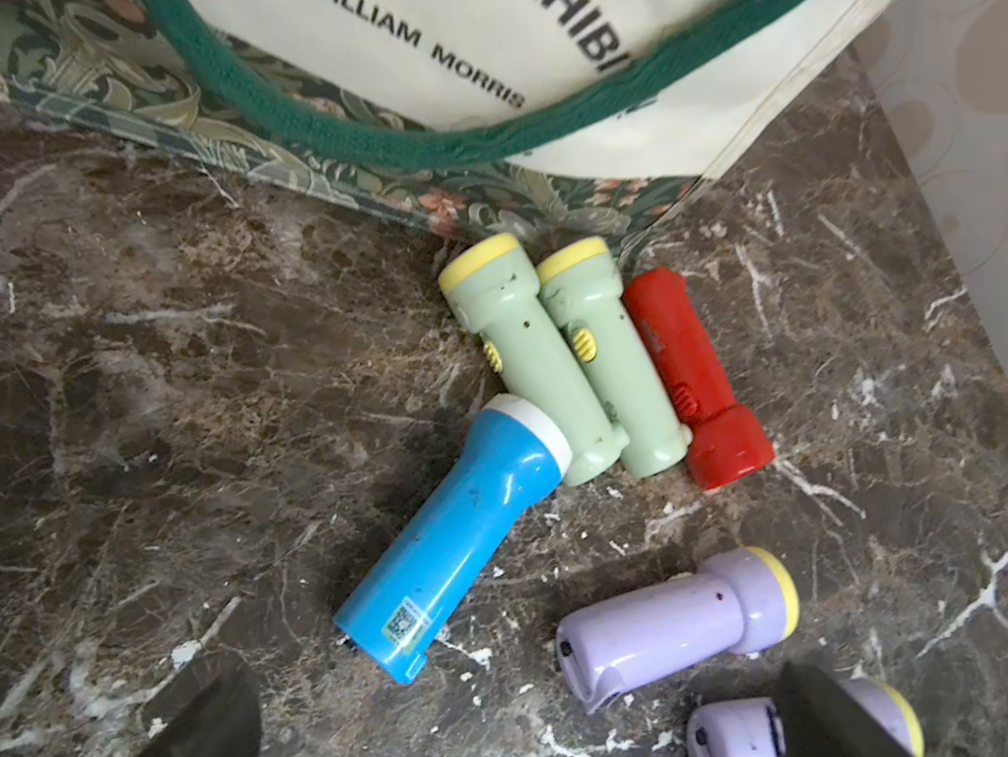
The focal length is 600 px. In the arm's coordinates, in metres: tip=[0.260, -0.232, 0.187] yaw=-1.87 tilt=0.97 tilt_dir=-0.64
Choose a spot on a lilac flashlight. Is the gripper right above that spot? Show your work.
Lilac flashlight: at (646, 633)
Where the gripper would land: (318, 673)
Gap right in the image ≈ 0.134 m
Gap up in the image ≈ 0.015 m
Image right, in the arm's axes = (cos(yaw), sin(yaw)) = (cos(-1.87), sin(-1.87)) = (-0.295, -0.956)
Image up, in the arm's axes = (-sin(yaw), cos(yaw)) = (0.956, -0.295)
Move = gap right × image right + gap up × image up = 0.134 × (-0.295, -0.956) + 0.015 × (0.956, -0.295) = (-0.025, -0.133) m
Target = tip + move = (0.260, -0.232) + (-0.025, -0.133) = (0.235, -0.365) m
Length of the move = √((-0.025)² + (-0.133)²) = 0.135 m
Lined up (within 0.02 m)? 0.135 ≥ 0.02, so no
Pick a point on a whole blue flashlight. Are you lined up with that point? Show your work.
Whole blue flashlight: at (508, 471)
Where the gripper would land: (318, 673)
Gap right in the image ≈ 0.063 m
Gap up in the image ≈ 0.074 m
Image right, in the arm's axes = (cos(yaw), sin(yaw)) = (cos(-1.87), sin(-1.87)) = (-0.295, -0.956)
Image up, in the arm's axes = (-sin(yaw), cos(yaw)) = (0.956, -0.295)
Move = gap right × image right + gap up × image up = 0.063 × (-0.295, -0.956) + 0.074 × (0.956, -0.295) = (0.052, -0.082) m
Target = tip + move = (0.260, -0.232) + (0.052, -0.082) = (0.312, -0.314) m
Length of the move = √(0.052² + (-0.082)²) = 0.097 m
Lined up (within 0.02 m)? 0.097 ≥ 0.02, so no
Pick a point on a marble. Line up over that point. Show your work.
Marble: at (70, 396)
Where the gripper would land: (318, 673)
Gap right in the image ≈ -0.106 m
Gap up in the image ≈ 0.092 m
Image right, in the arm's axes = (cos(yaw), sin(yaw)) = (cos(-1.87), sin(-1.87)) = (-0.295, -0.956)
Image up, in the arm's axes = (-sin(yaw), cos(yaw)) = (0.956, -0.295)
Move = gap right × image right + gap up × image up = -0.106 × (-0.295, -0.956) + 0.092 × (0.956, -0.295) = (0.119, 0.074) m
Target = tip + move = (0.260, -0.232) + (0.119, 0.074) = (0.379, -0.158) m
Length of the move = √(0.119² + 0.074²) = 0.140 m
Lined up already (within 0.02 m)? 0.140 ≥ 0.02, so no
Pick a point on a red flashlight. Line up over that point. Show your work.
Red flashlight: at (730, 453)
Where the gripper would land: (318, 673)
Gap right in the image ≈ 0.195 m
Gap up in the image ≈ 0.099 m
Image right, in the arm's axes = (cos(yaw), sin(yaw)) = (cos(-1.87), sin(-1.87)) = (-0.295, -0.956)
Image up, in the arm's axes = (-sin(yaw), cos(yaw)) = (0.956, -0.295)
Move = gap right × image right + gap up × image up = 0.195 × (-0.295, -0.956) + 0.099 × (0.956, -0.295) = (0.037, -0.216) m
Target = tip + move = (0.260, -0.232) + (0.037, -0.216) = (0.297, -0.448) m
Length of the move = √(0.037² + (-0.216)²) = 0.219 m
Lined up already (within 0.02 m)? 0.219 ≥ 0.02, so no
